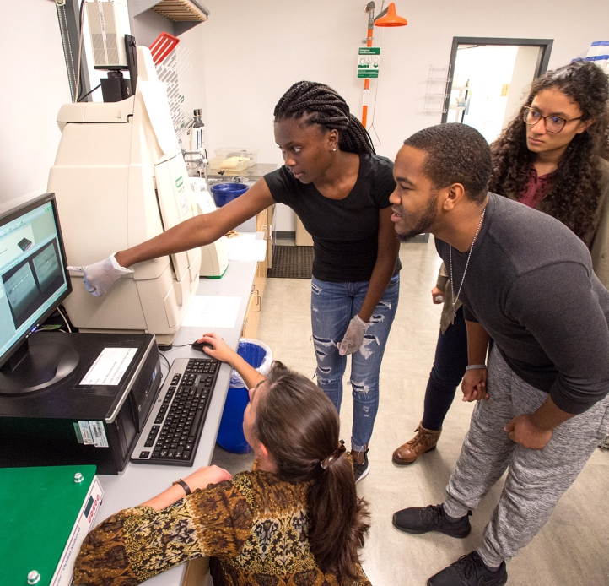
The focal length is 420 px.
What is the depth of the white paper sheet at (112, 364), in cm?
97.1
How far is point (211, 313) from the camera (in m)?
1.55
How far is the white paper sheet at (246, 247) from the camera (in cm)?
215.2
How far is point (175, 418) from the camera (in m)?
1.05
